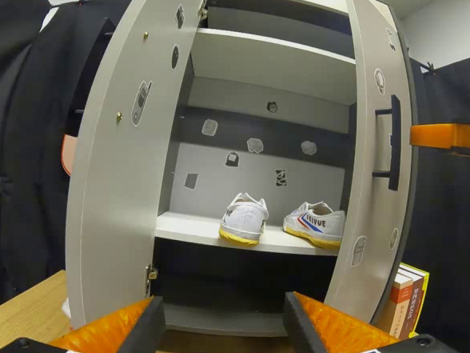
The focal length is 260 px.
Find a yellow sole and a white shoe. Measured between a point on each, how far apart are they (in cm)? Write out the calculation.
Yellow sole: pixel (332, 245), depth ≈ 43.7 cm
White shoe: pixel (244, 219), depth ≈ 41.4 cm
Offset across the image ≈ 18.4 cm
Depth offset = 43.7 - 41.4 = 2.3 cm
Total distance = sqrt(offset across the image^2 + depth offset^2) = sqrt(18.4^2 + 2.3^2) = 18.5 cm
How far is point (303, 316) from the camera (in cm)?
11.4
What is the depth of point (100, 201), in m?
0.202
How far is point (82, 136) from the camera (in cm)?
17.0
